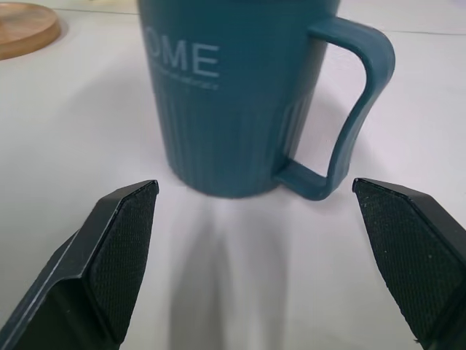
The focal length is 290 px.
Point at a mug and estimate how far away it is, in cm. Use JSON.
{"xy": [235, 65], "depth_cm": 9.4}
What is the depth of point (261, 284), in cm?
11.8
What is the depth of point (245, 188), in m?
0.14
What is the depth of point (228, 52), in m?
0.09
